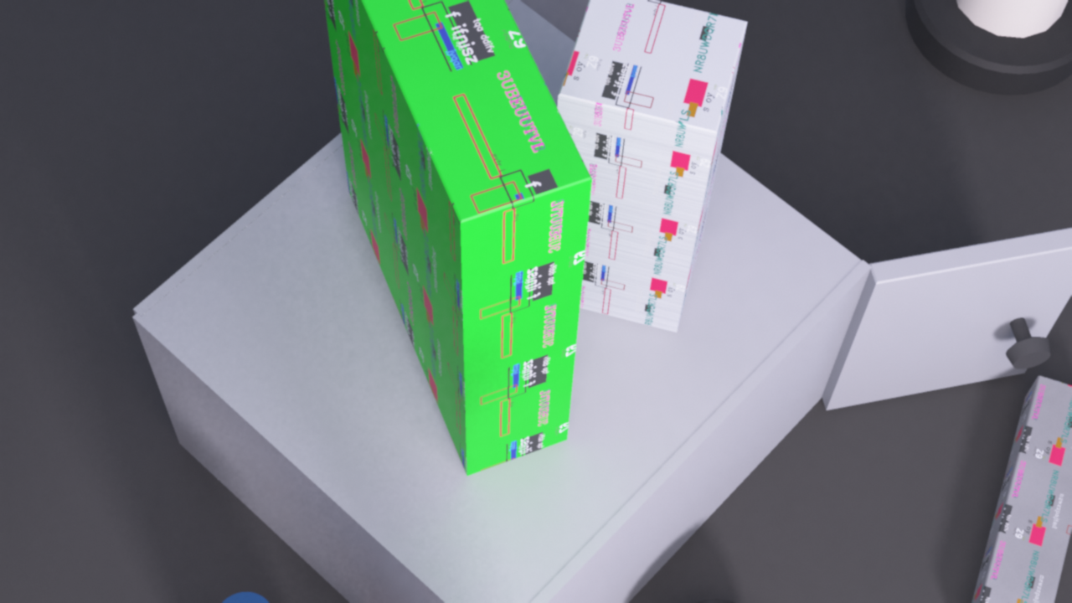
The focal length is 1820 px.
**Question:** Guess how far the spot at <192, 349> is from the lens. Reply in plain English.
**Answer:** From where the picture was taken, the spot at <192, 349> is about 103.4 cm away.

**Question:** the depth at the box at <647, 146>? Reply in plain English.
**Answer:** Along the camera's viewing axis, the box at <647, 146> is 88.8 cm out.

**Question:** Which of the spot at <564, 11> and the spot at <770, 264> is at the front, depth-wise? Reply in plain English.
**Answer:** Comparing the spot at <564, 11> with the spot at <770, 264>, the nearer to the camera is the spot at <770, 264>.

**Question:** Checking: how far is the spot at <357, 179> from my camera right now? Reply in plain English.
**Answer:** The spot at <357, 179> appears at a camera distance of 102.9 cm.

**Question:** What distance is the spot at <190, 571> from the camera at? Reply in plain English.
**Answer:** In camera coordinates, the spot at <190, 571> has a depth of 116.1 cm.

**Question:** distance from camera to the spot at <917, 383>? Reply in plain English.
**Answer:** The spot at <917, 383> lies at roughly 121.3 cm from the camera.

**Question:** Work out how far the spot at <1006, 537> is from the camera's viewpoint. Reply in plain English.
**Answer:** The range from the camera to the spot at <1006, 537> is 114.7 cm.

